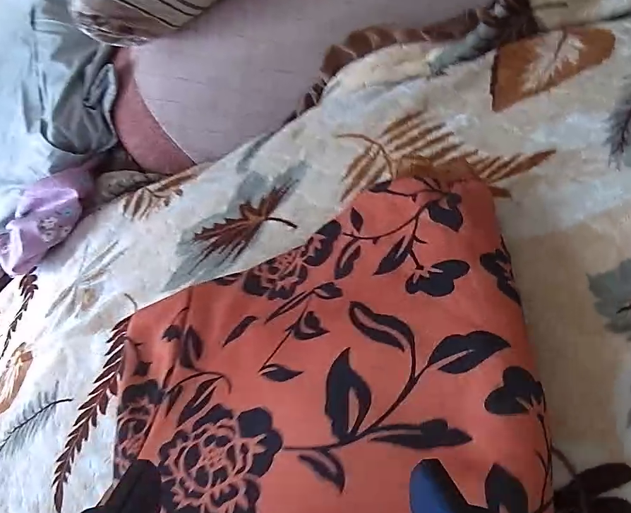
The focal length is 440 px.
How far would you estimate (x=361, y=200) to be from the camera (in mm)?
247

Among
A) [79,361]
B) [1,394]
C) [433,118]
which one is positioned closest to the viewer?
[433,118]

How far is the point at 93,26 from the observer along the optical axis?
39.3cm

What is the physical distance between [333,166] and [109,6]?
12.00 inches

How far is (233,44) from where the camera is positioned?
1.551 ft

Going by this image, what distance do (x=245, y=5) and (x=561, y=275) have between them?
438 mm

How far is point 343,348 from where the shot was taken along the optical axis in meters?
0.19

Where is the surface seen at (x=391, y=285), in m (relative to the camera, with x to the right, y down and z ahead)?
(0.036, 0.013, 0.202)

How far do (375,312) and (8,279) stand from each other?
2.544 ft

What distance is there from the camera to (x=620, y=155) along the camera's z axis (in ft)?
0.76

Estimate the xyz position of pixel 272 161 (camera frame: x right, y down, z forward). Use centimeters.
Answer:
(-4.2, -9.8, 43.7)

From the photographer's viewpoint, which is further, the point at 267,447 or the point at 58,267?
the point at 58,267

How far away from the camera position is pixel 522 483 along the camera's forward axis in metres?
0.12

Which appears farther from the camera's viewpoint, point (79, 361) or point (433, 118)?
point (79, 361)

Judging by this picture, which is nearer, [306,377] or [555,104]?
[306,377]

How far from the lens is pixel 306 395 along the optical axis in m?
0.18

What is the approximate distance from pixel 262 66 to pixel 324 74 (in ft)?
0.24

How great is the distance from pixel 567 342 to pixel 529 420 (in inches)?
2.75

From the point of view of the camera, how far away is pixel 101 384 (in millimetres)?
370

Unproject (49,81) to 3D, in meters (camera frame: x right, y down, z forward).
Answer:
(-0.404, -0.303, 0.559)

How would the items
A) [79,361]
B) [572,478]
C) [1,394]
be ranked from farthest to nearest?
[1,394] > [79,361] > [572,478]

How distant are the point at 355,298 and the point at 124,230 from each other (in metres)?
0.44

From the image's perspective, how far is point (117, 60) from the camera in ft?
1.79
